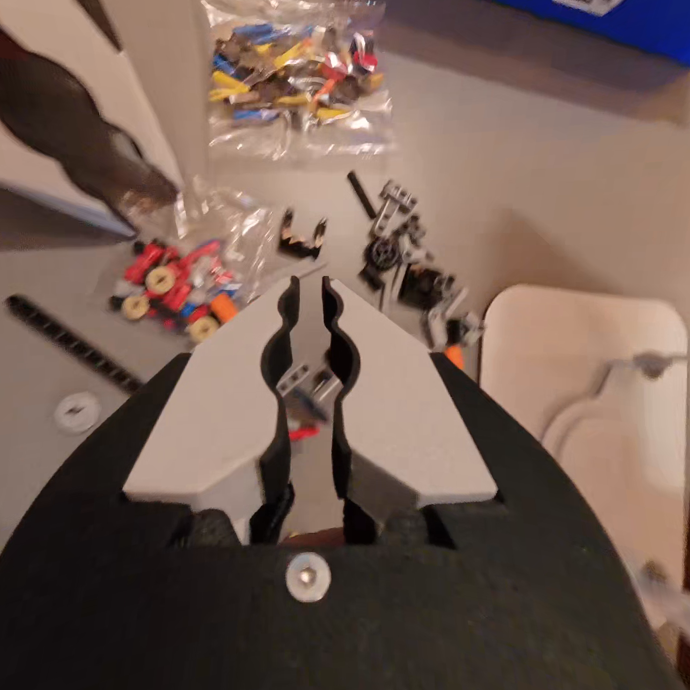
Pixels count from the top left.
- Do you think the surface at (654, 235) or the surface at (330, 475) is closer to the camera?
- the surface at (330, 475)
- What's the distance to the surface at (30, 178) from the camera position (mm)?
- 140 millimetres
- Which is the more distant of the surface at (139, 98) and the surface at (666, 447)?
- the surface at (666, 447)
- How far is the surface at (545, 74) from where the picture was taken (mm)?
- 265 millimetres
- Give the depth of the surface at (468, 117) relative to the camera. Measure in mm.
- 248 millimetres
